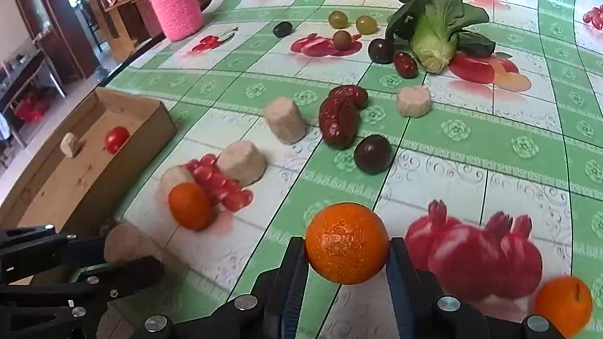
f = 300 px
Operator: Would you say the dark plum at (373,154) is wider than 1.4 centimeters? Write 1 for yes and 0 for no.
Robot: 1
Operator: Which is closest to the camera between the dark plum at (373,154) and the bok choy at (435,31)?
Robot: the dark plum
